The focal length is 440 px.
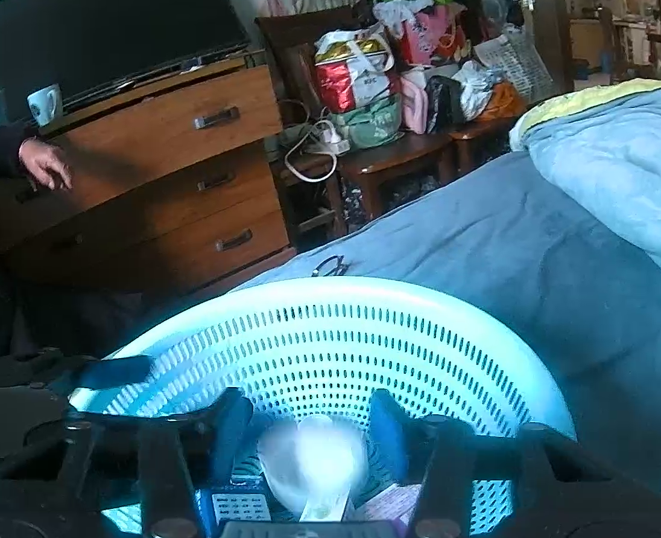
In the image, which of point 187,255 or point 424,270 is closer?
point 424,270

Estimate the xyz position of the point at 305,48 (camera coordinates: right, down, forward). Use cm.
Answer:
(-8.0, -81.0, 147.9)

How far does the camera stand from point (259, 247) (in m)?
1.34

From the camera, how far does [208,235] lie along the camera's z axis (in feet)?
4.13

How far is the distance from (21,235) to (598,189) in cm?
133.2

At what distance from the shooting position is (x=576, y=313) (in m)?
0.52

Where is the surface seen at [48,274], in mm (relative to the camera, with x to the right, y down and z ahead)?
(-789, 11, 1064)

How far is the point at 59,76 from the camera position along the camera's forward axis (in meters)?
1.03

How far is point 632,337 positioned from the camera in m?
0.46

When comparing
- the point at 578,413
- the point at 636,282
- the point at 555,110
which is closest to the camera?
the point at 578,413

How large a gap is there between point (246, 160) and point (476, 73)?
960mm

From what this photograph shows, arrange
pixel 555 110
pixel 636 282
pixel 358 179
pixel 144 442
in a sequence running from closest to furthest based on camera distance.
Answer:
pixel 144 442, pixel 636 282, pixel 555 110, pixel 358 179

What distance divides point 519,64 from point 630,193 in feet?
4.15

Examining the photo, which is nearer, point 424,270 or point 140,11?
point 424,270

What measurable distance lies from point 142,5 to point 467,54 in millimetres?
1281

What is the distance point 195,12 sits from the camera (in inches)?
47.93

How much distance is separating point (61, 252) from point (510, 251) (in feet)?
3.63

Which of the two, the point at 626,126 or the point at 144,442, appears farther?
the point at 626,126

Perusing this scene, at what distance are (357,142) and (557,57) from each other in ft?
4.25

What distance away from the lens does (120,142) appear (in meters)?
1.02

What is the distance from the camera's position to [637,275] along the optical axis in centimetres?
56.2

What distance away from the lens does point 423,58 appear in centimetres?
155.7

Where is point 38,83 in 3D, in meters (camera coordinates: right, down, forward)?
(-0.839, -0.554, 1.000)
